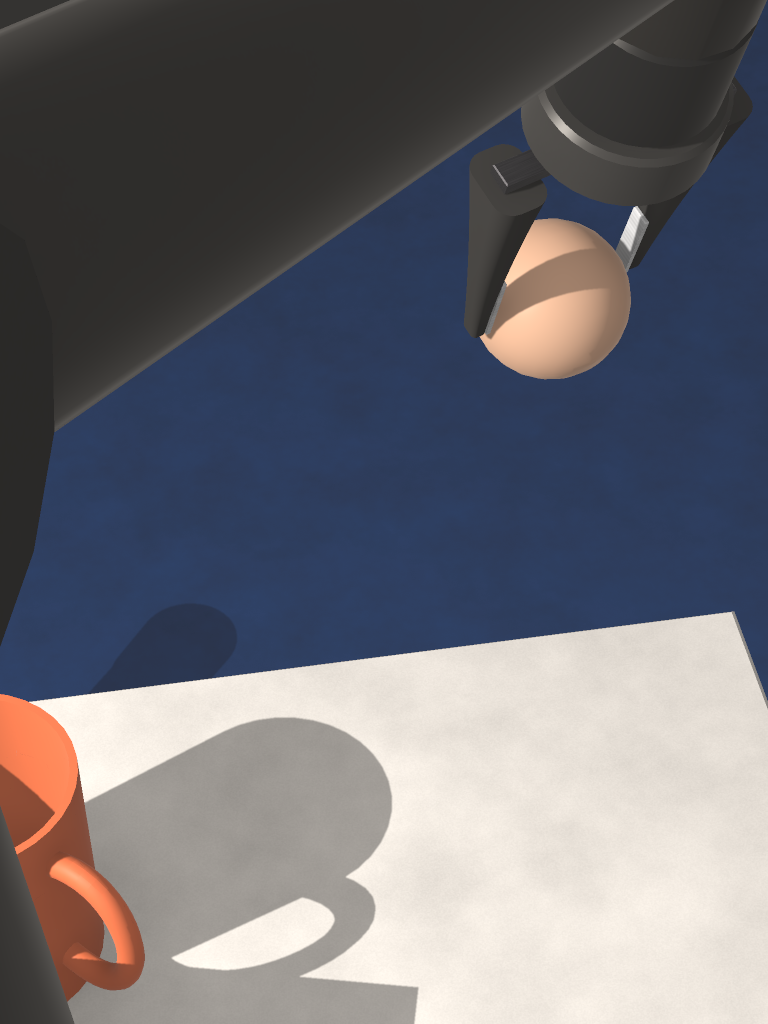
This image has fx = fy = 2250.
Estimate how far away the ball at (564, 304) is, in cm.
92.3
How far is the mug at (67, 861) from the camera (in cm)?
82.5
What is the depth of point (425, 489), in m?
2.14
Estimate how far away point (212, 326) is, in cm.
230.7
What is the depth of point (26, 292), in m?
0.31
